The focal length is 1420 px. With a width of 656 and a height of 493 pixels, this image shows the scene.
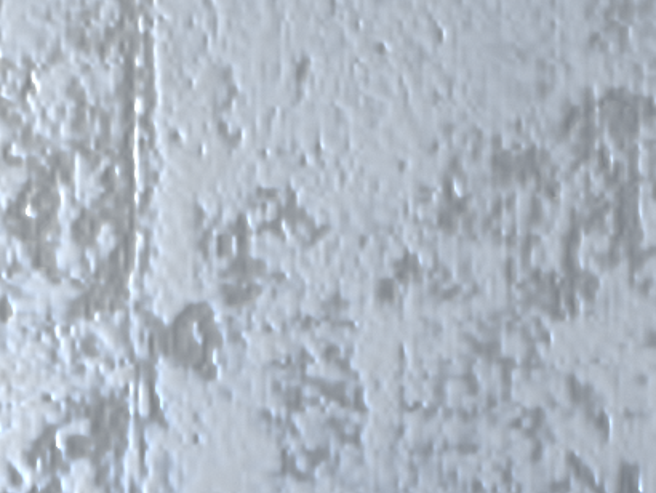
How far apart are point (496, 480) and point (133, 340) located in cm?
17

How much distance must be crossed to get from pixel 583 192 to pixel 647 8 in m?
0.09

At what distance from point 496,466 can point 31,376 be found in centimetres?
21

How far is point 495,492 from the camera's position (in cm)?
64

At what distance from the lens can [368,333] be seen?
64cm

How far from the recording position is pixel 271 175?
2.11 feet

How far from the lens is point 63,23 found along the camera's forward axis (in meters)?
0.65

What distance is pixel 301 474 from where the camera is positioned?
0.64 metres

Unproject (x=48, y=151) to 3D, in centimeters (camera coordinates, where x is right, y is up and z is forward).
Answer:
(-12, 4, 65)

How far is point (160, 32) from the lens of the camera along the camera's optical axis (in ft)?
2.12

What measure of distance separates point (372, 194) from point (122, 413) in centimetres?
15

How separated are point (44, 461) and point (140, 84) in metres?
0.17

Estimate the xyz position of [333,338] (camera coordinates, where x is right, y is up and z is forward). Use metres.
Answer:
(0.00, -0.04, 0.64)

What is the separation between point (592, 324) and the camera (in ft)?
2.07

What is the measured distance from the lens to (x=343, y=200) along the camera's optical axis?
64cm

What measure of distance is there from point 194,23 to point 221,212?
86mm

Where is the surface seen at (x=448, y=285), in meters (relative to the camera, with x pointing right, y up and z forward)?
(0.05, -0.02, 0.64)

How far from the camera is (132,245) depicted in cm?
65
